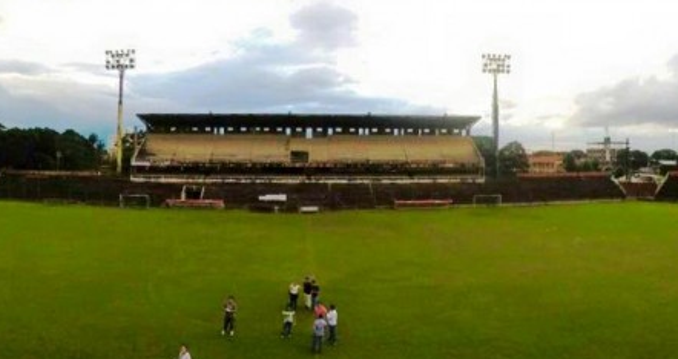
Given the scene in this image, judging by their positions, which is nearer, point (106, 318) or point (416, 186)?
point (106, 318)

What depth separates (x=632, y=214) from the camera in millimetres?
60937

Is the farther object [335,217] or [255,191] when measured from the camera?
[255,191]

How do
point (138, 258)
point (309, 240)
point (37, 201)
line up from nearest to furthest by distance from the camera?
1. point (138, 258)
2. point (309, 240)
3. point (37, 201)

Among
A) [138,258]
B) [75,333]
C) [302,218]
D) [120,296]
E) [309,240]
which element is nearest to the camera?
[75,333]

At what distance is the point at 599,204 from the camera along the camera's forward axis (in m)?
71.2

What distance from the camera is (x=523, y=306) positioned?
24871 millimetres

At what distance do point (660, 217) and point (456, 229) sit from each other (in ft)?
68.7

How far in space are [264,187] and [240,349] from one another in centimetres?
5153

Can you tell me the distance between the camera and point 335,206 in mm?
64168

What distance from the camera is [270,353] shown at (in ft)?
62.3

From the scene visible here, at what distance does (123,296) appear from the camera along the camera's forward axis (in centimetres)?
2520

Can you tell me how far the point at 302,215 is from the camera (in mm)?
57937

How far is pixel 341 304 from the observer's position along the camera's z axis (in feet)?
81.6

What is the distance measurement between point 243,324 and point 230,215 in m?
34.4

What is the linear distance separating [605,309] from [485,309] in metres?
4.26

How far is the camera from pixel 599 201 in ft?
247

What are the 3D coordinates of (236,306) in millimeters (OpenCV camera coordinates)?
(-3716, 4612, 24191)

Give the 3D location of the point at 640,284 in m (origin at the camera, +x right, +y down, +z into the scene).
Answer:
(12.63, 4.42, 29.06)

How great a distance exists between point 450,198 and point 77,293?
4997 centimetres

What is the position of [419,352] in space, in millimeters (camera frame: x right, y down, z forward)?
(2277, 4908, 19218)

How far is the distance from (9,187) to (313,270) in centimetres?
4993

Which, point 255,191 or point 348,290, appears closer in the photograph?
point 348,290
